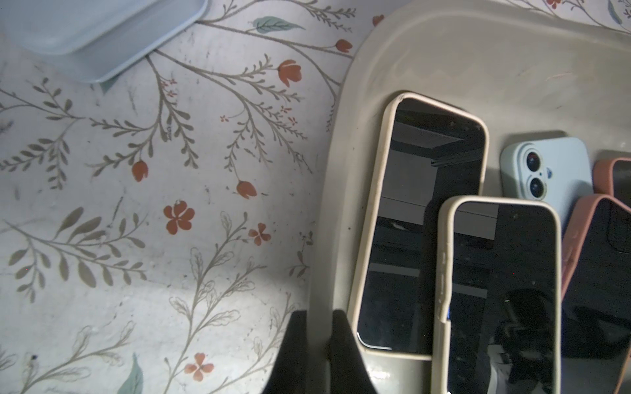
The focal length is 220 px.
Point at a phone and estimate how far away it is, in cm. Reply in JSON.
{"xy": [498, 263], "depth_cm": 13.1}
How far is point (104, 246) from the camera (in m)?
0.117
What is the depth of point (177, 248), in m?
0.124
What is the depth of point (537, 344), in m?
0.132
